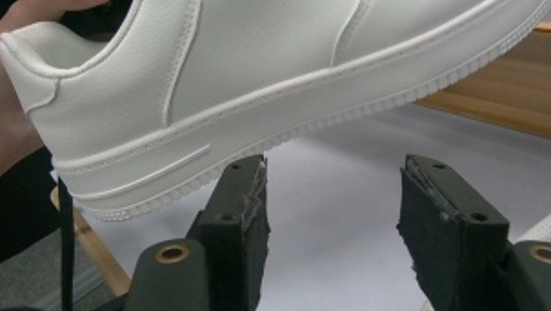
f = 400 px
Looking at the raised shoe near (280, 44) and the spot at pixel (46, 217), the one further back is the spot at pixel (46, 217).
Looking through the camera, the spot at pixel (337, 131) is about 15.0 inches away.
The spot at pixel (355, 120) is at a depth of 15.3 inches.
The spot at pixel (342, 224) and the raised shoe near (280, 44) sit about 5.9 inches from each other.
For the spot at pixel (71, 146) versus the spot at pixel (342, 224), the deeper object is the spot at pixel (342, 224).
